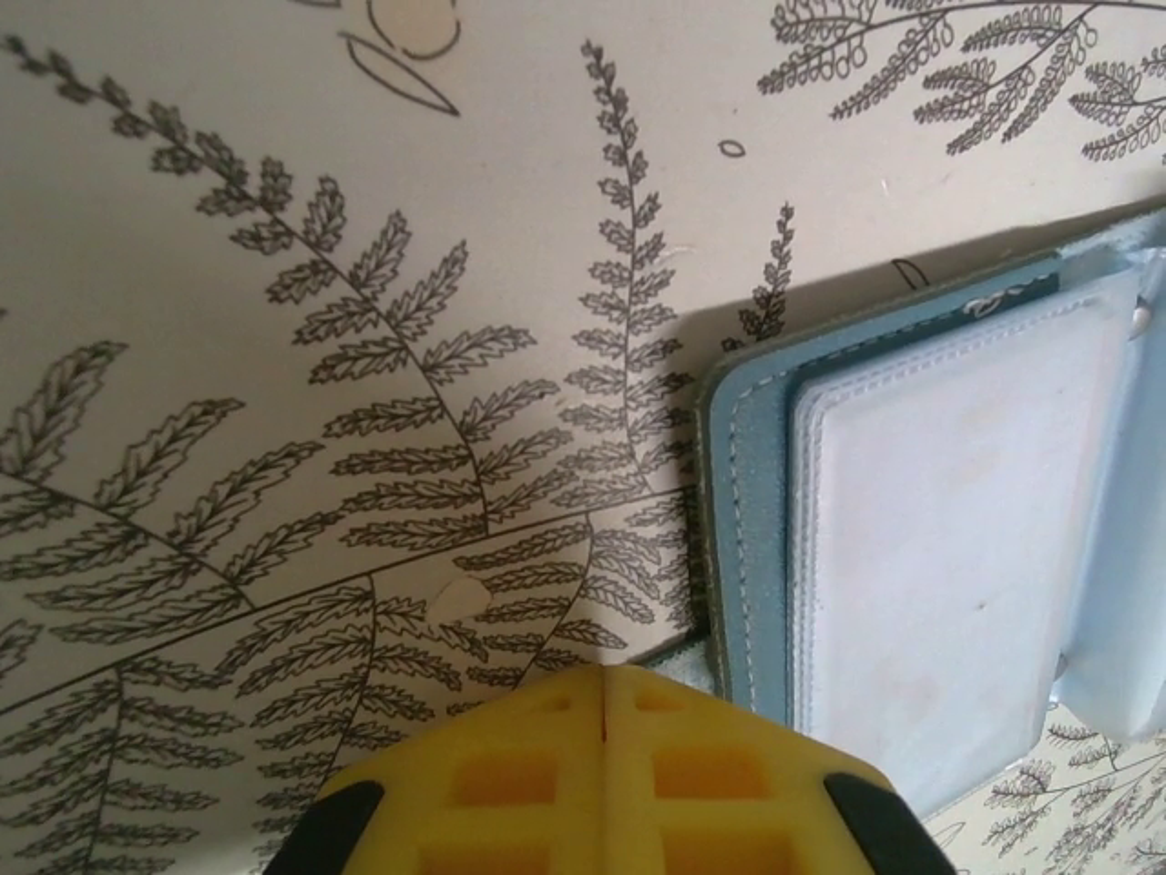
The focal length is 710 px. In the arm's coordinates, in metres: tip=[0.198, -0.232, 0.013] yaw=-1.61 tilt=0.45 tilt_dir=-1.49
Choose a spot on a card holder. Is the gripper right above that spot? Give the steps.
Card holder: pixel (933, 483)
Going straight down, the gripper lands at: (596, 689)
Error right in the picture ≈ 0.044 m
Error up in the picture ≈ 0.025 m
Picture right, in the arm's axes = (cos(yaw), sin(yaw)) = (cos(-1.61), sin(-1.61)) = (-0.039, -0.999)
Picture up, in the arm's axes = (-sin(yaw), cos(yaw)) = (0.999, -0.039)
Move = error right × picture right + error up × picture up = 0.044 × (-0.039, -0.999) + 0.025 × (0.999, -0.039) = (0.023, -0.045) m
Target = tip + move = (0.198, -0.232) + (0.023, -0.045) = (0.221, -0.277) m
Length of the move = √(0.023² + (-0.045)²) = 0.051 m
Lined up (within 0.02 m)? 0.051 ≥ 0.02, so no
